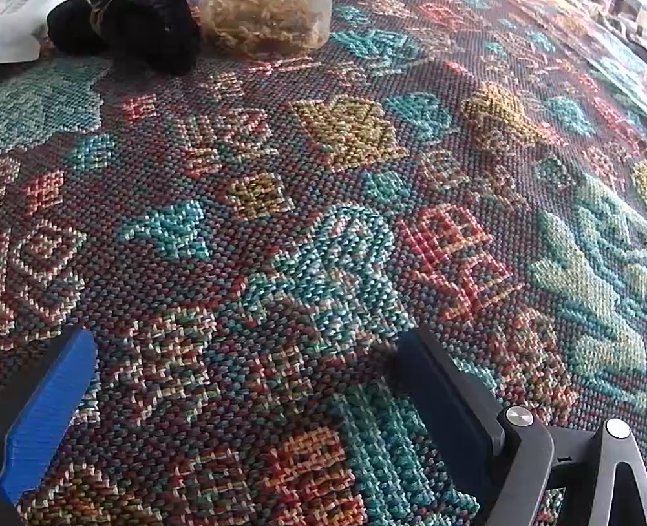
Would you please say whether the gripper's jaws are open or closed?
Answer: Open
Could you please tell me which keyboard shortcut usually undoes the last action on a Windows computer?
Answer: Ctrl+Z
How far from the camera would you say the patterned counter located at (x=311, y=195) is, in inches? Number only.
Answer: 5.9
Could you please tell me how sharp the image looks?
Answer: The image is somewhat soft and grainy, though the weave of the fabric is still visible.
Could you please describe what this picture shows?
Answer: A gripper with blue-padded jaws is over a colourful woven fabric with teal, red and yellow patterns, with a dark bundled item and a clear container of light brown pieces near the top edge.
